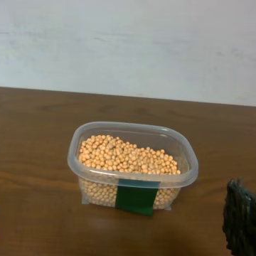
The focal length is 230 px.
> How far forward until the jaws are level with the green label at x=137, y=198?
Roughly 14.2 cm.
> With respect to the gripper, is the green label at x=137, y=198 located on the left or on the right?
Right.
